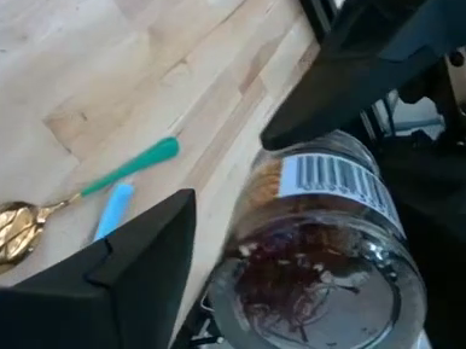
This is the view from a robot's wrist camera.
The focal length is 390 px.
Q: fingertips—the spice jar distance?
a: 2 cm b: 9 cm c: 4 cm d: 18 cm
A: c
